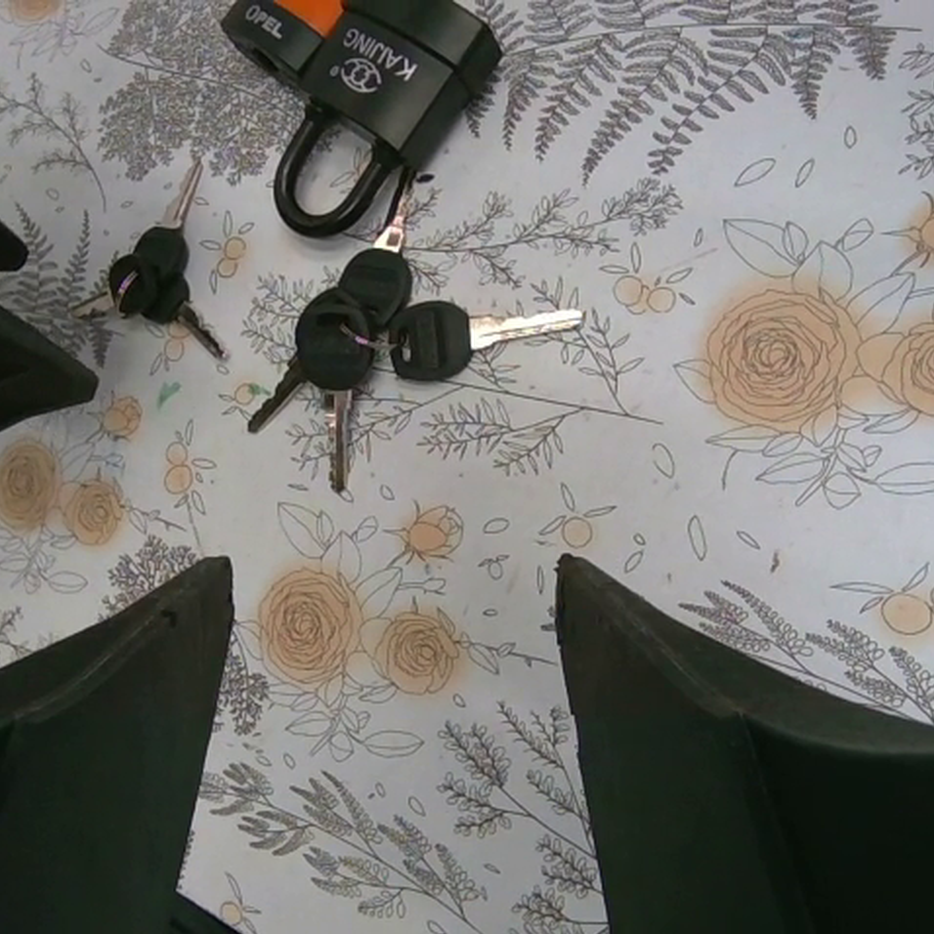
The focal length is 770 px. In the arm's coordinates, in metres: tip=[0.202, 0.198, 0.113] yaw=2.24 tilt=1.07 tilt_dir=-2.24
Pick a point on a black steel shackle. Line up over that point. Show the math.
Black steel shackle: pixel (290, 180)
Going straight down, the gripper lands at: (518, 583)
Offset right in the picture: about -0.077 m
Offset up in the picture: about 0.144 m
Picture right, in the arm's axes = (cos(yaw), sin(yaw)) = (cos(2.24), sin(2.24)) = (-0.620, 0.784)
Picture up, in the arm's axes = (-sin(yaw), cos(yaw)) = (-0.784, -0.620)
Move = offset right * picture right + offset up * picture up = -0.077 * (-0.620, 0.784) + 0.144 * (-0.784, -0.620) = (-0.065, -0.150) m
Target = tip + move = (0.202, 0.198) + (-0.065, -0.150) = (0.137, 0.048) m
Length of the move = sqrt((-0.065)^2 + (-0.150)^2) = 0.163 m
Already lined up (within 0.02 m)? 0.163 >= 0.02, so no
